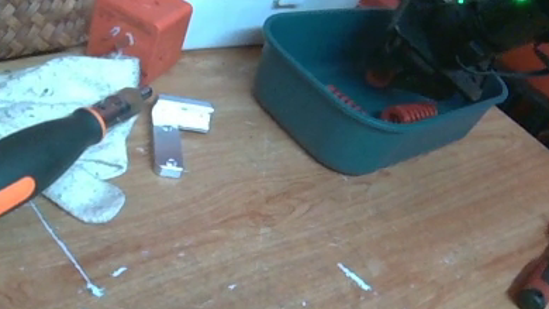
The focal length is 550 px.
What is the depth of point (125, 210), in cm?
35.2
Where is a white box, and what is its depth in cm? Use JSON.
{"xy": [230, 10], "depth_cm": 50.5}
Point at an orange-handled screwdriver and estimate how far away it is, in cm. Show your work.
Pixel: (14, 168)
Edges: (28, 127), (57, 177)
Apparent size = sqrt((57 - 28)^2 + (177 - 127)^2) = 58 px
Actual size: about 3.4 cm
Depth = focal length * actual size / apparent size = 550 * 3.4 / 58 = 32.2 cm
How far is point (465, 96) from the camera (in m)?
0.48
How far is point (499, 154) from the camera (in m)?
0.57
